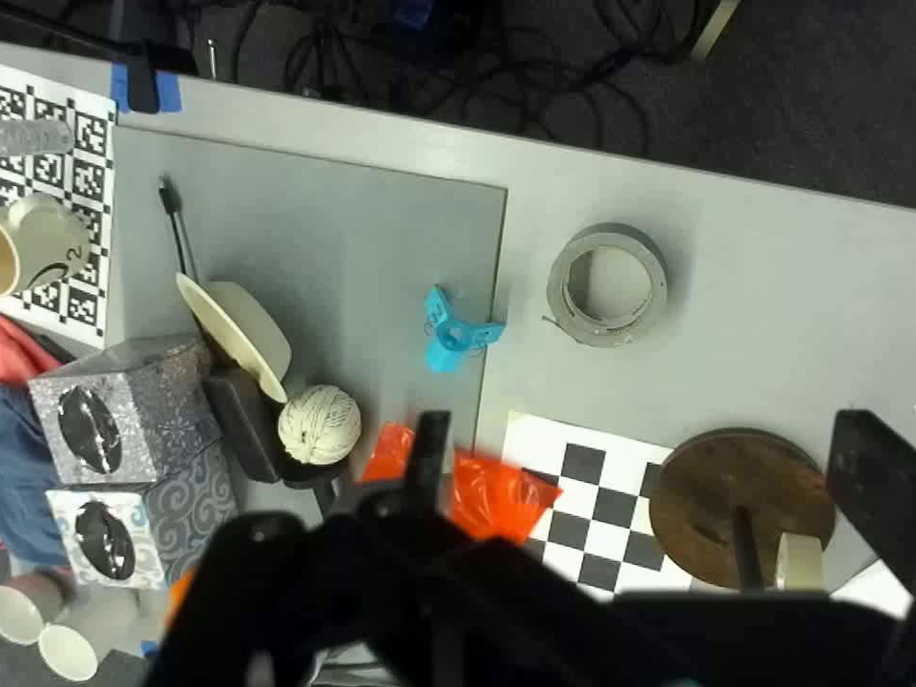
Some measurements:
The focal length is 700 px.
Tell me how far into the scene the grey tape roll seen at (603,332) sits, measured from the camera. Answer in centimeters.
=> 62.5 cm
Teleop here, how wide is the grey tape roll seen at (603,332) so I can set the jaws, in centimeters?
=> 10.1 cm
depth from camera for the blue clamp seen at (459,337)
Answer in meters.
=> 0.636 m
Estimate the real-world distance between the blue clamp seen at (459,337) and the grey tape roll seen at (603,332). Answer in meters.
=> 0.130 m
